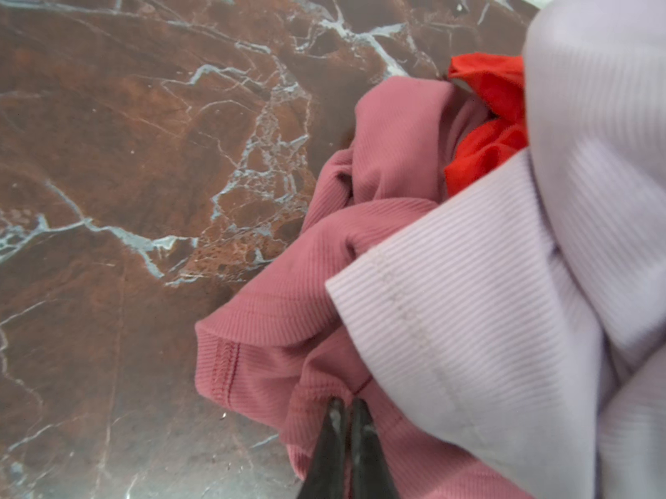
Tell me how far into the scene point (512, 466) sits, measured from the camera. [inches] Depth: 3.0 inches.
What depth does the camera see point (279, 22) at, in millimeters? Approximately 162 millimeters.
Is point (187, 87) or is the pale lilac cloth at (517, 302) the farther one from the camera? Point (187, 87), it's more distant.
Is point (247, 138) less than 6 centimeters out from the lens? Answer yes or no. no
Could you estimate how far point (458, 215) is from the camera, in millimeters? It's roughly 78 millimeters from the lens.
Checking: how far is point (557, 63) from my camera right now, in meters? 0.078 meters, roughly.
